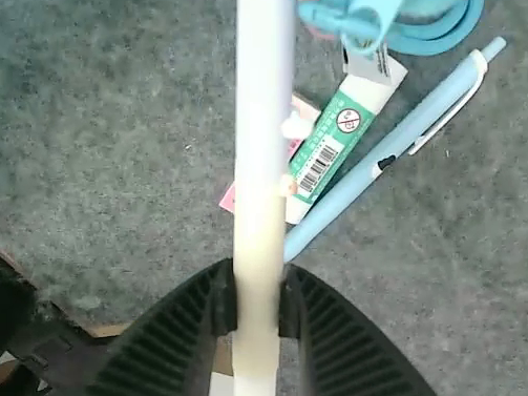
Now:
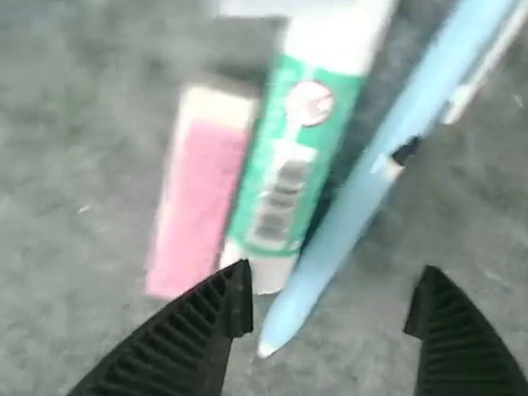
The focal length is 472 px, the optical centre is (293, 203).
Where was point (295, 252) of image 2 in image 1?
[312, 203]
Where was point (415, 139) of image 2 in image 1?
[392, 157]
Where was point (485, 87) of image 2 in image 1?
[433, 141]
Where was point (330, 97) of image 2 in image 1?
[358, 120]
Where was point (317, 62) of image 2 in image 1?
[357, 100]
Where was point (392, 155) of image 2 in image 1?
[378, 162]
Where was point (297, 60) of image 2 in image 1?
[347, 96]
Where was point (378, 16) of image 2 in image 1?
[392, 88]
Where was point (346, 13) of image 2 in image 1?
[379, 82]
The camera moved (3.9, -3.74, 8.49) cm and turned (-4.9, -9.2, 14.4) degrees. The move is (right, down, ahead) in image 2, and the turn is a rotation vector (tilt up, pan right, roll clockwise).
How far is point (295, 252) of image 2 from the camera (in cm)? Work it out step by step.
Match in image 1: (312, 203)
Lens distortion: small
Without the rotation = (312, 203) rotated by (4.9, 9.2, -14.4) degrees = (383, 148)
Shift in y = 148 - 252 = -104 px
Pixels from centre = 148 - 203 = -55 px
Depth = (focal length * move down - pixels from centre * move ahead) / shift = (472 * (-3.74) - (-55) * 8.49) / (-104) = (-1765.28 - (-466.95)) / (-104) = -1298.33 / (-104) = 12.5 cm
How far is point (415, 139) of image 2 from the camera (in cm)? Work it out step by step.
Match in image 1: (392, 157)
Lens distortion: small
Without the rotation = (392, 157) rotated by (4.9, 9.2, -14.4) degrees = (455, 78)
Shift in y = 78 - 139 = -61 px
Pixels from centre = 78 - 203 = -125 px
Depth = (focal length * move down - pixels from centre * move ahead) / shift = (472 * (-3.74) - (-125) * 8.49) / (-61) = (-1765.28 - (-1061.25)) / (-61) = -704.03 / (-61) = 11.5 cm
